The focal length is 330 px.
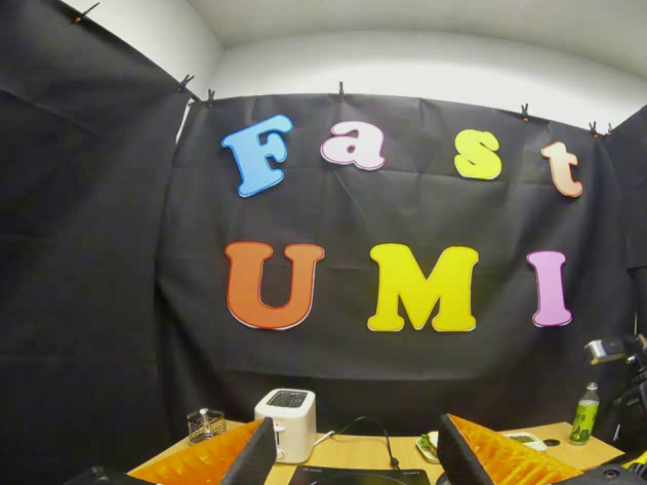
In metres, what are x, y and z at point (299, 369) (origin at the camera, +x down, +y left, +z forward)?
(0.441, 0.081, 0.939)

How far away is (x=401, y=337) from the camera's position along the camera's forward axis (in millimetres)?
958

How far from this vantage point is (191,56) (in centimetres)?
170.4

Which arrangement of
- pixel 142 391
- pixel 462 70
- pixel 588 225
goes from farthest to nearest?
1. pixel 462 70
2. pixel 588 225
3. pixel 142 391

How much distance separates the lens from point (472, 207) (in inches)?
42.39

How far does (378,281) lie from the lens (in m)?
1.017

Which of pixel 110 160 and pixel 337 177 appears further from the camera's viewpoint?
pixel 337 177

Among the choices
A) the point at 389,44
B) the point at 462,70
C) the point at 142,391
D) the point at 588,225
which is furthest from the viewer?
the point at 389,44

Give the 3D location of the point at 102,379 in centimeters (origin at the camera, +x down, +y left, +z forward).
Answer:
(40.8, 65.7, 70.4)

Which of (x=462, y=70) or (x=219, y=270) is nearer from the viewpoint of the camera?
(x=219, y=270)

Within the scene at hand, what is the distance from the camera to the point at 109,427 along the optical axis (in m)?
0.659

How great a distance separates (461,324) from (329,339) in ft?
1.424

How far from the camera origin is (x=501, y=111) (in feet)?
3.965

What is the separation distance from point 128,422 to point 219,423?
379 mm

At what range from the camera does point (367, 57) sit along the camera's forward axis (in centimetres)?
174.0

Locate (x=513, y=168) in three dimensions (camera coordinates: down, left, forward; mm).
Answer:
(-360, -737, 1122)

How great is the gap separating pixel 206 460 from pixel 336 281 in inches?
36.81

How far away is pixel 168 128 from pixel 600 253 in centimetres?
178.2

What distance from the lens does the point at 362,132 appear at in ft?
3.908

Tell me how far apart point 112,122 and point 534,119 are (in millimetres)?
1691

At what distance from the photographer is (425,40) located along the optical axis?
171.6 centimetres

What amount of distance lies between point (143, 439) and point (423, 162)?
1.458m
